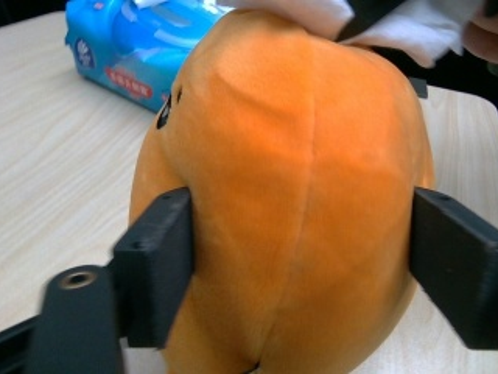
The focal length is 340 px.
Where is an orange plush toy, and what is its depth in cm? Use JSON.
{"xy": [284, 203], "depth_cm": 7.5}
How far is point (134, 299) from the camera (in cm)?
6.4
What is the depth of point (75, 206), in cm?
21.4
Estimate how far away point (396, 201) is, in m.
0.081
